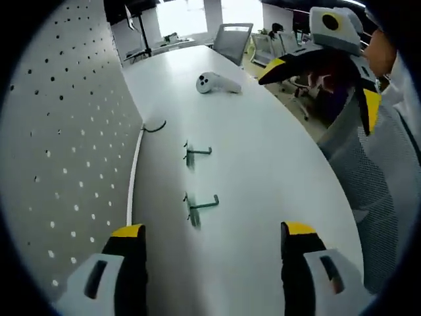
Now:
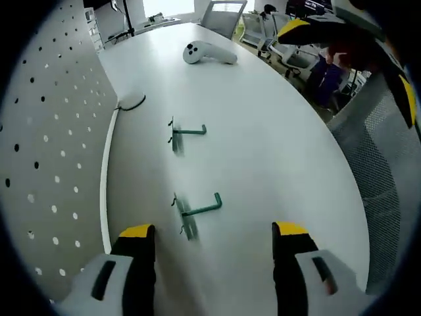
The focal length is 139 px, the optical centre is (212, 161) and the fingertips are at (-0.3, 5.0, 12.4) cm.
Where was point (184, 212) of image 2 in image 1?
[191, 206]
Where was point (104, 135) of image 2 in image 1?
[133, 150]
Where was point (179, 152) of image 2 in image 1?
[191, 167]
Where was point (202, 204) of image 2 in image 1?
[205, 201]
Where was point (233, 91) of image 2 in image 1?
[236, 119]
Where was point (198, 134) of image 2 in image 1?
[206, 154]
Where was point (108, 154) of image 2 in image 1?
[135, 166]
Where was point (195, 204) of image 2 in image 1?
[199, 201]
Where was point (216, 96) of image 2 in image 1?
[222, 123]
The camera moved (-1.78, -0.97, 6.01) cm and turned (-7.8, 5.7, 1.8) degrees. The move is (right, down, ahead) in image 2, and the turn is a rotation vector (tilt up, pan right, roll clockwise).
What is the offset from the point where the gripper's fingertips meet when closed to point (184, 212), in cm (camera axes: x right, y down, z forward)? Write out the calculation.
In image 1: (191, 206)
Lens distortion: small
Corrected for the turn = (191, 206) rotated by (7.8, -5.7, -1.8) degrees = (179, 187)
Disparity in y = 187 − 212 = -25 px
Pixels from centre = 187 − 161 = 26 px
Depth = (focal length × move down − pixels from centre × move ahead) ÷ disparity = (139 × (-0.97) − 26 × 6.01) ÷ (-25) = (-134.83 − 156.26) ÷ (-25) = -291.09 ÷ (-25) = 11.6 cm
Right of the camera ≈ -2.5 cm
Down from the camera ≈ 4.5 cm
Offset = (right, down, depth) − fingertips = (-2.5, 4.5, 11.6) − (-0.3, 5.0, 12.4) = (-2.2, -0.5, -0.8) cm
Between the fingers? maybe
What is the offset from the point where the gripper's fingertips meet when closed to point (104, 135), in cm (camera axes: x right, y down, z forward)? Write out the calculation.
In image 1: (133, 150)
Lens distortion: too large to triangulate
Depth by eye ≈ 15.4 cm
Right of the camera ≈ -15.5 cm
Down from the camera ≈ -3.7 cm
Offset = (right, down, depth) − fingertips = (-15.5, -3.7, 15.4) − (-0.3, 5.0, 12.4) = (-15.2, -8.7, 3.0) cm
Between the fingers? no
